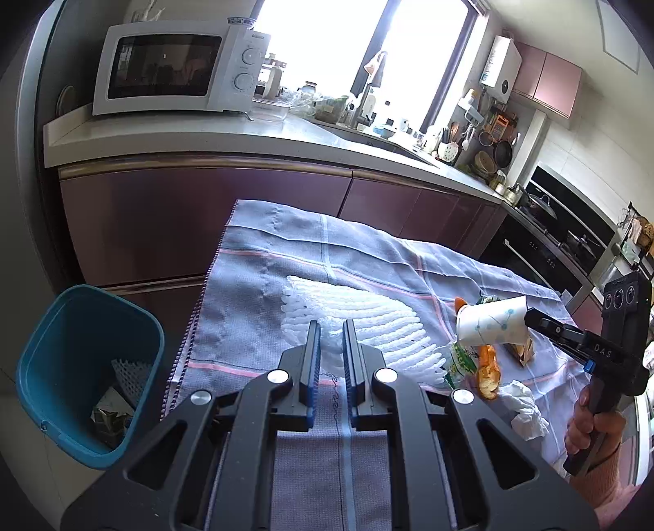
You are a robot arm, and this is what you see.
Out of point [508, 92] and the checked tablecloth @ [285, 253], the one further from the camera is point [508, 92].
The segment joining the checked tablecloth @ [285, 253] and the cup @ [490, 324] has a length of 24.7 centimeters.
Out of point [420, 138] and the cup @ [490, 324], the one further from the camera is point [420, 138].
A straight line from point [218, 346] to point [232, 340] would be 1.3 centimeters long.
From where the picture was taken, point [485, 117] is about 151.5 centimeters away.
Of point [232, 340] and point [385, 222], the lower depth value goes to point [232, 340].
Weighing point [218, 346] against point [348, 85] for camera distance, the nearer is point [218, 346].
